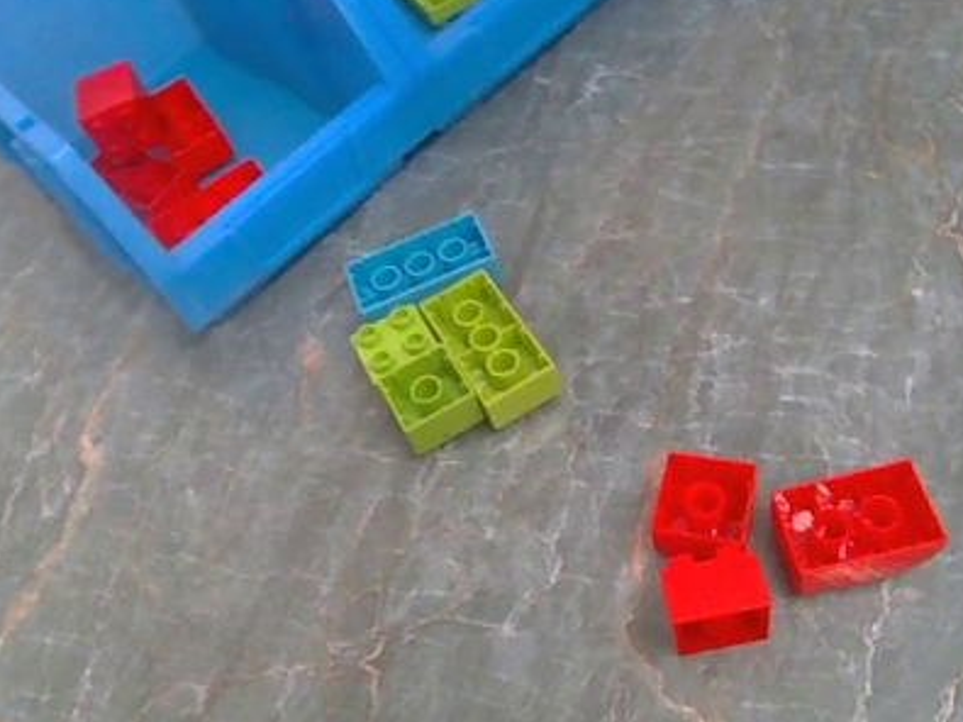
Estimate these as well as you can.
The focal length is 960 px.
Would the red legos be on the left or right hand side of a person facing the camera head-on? left
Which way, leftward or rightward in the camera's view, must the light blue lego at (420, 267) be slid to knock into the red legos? rightward
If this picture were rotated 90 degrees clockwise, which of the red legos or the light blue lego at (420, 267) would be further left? the red legos
